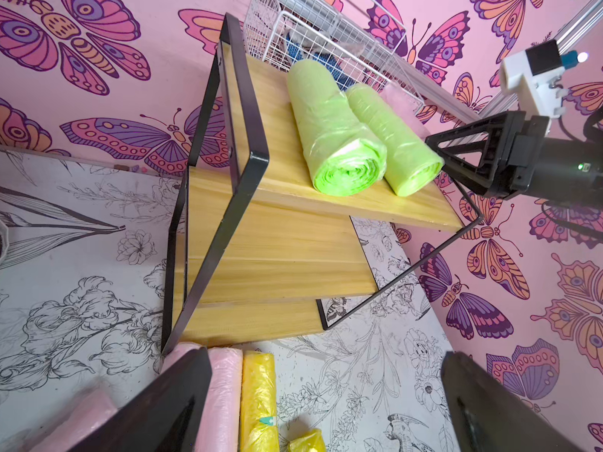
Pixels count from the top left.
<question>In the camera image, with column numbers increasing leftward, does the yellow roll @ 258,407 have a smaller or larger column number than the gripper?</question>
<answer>Larger</answer>
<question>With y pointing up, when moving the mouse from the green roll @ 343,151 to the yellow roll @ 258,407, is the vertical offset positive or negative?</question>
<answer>Negative</answer>
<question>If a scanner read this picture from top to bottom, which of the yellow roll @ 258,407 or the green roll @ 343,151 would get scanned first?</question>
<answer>The green roll</answer>
